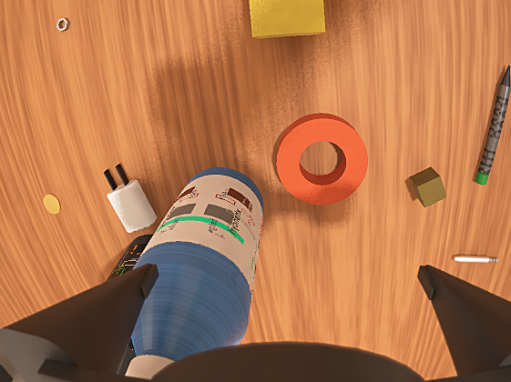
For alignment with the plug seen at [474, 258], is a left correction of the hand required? No.
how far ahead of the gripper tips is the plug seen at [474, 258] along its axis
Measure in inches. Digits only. 5.2
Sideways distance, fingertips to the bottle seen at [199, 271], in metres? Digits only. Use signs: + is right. -0.039
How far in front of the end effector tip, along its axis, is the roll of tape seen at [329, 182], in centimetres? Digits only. 11.8
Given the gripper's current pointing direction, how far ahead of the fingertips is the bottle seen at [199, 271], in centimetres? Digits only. 1.5
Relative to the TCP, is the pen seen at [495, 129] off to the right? Yes.
